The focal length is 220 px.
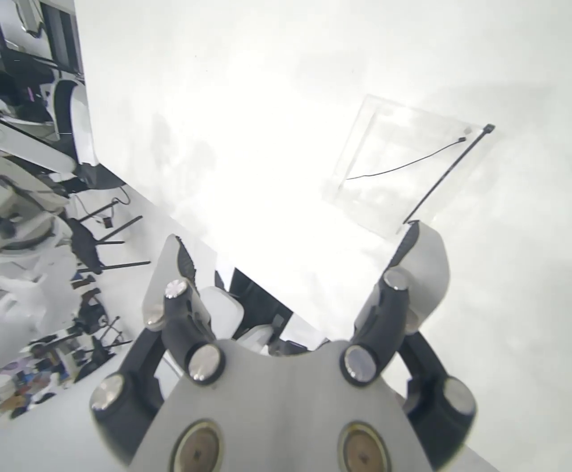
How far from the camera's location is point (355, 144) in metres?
0.21

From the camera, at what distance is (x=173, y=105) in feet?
1.05

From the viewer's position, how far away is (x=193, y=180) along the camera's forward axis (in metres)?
0.35

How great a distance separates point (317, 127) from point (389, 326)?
21.1 cm

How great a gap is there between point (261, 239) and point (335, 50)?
236 mm

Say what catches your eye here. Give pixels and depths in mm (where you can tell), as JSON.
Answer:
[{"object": "clear sheet", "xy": [379, 133]}, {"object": "worktop", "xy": [268, 88], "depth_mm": 235}, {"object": "thinner curved tie", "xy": [407, 163]}, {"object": "zip tie", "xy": [447, 173]}]

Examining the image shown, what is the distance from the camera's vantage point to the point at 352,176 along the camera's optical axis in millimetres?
217

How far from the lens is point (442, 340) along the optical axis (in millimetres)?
218

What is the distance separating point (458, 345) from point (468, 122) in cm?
21.7

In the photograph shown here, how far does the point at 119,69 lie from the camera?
363mm

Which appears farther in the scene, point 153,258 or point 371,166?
point 153,258

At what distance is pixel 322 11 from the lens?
18.7 cm

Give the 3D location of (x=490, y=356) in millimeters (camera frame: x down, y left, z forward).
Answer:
(131, -199, 199)

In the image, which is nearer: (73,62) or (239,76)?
(239,76)

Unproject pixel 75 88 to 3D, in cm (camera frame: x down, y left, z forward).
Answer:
(-87.1, 137.6, 125.9)

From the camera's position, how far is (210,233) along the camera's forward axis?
36.4 cm

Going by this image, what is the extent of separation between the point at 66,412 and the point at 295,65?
603mm

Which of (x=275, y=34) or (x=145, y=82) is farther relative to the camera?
(x=145, y=82)
